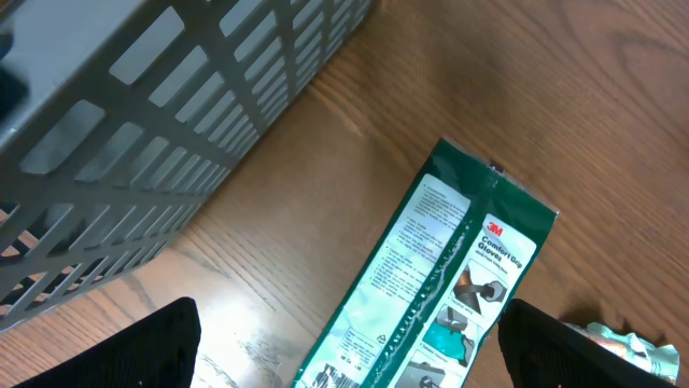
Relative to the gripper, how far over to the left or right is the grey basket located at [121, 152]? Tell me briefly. About 83 mm to the left.
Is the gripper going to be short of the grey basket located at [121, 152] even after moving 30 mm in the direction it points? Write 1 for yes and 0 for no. 1
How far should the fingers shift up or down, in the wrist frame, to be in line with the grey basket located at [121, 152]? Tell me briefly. Estimate: 30 mm up.
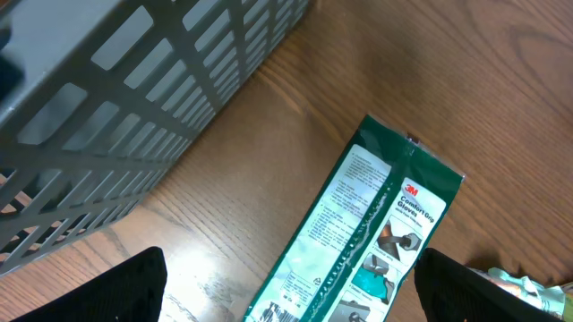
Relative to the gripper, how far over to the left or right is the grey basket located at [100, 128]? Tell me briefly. About 83 mm to the left.
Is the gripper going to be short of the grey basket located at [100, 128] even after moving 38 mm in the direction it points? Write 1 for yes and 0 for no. 1
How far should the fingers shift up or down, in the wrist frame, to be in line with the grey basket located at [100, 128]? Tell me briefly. Estimate: 29 mm up.
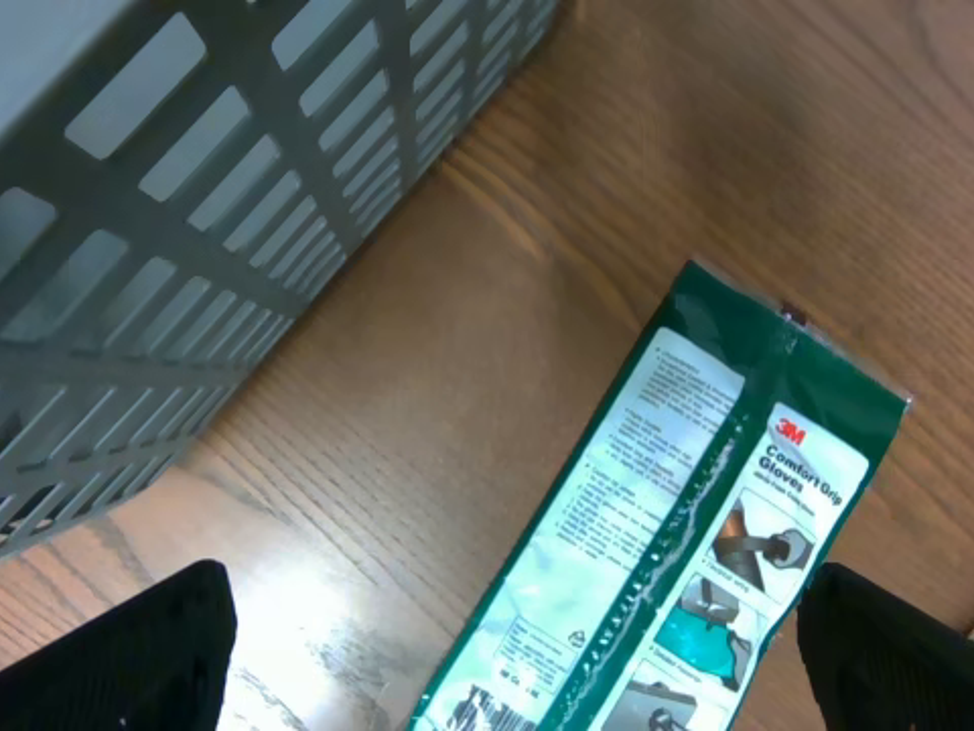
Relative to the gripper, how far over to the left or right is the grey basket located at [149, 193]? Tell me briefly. About 68 mm to the left.
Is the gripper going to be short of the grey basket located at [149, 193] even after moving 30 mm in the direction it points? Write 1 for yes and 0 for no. 1
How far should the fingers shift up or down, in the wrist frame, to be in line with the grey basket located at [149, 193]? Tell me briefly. Estimate: 47 mm up.
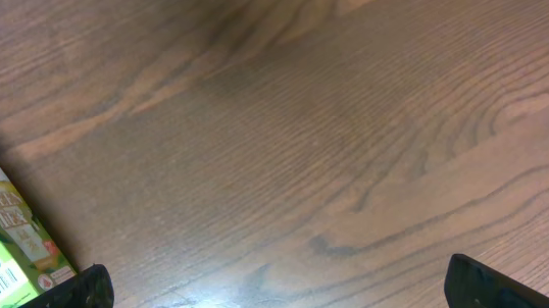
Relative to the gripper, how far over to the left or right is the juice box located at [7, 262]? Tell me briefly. About 190 mm to the left.
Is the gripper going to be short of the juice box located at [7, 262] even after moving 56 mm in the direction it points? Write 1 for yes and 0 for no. 1
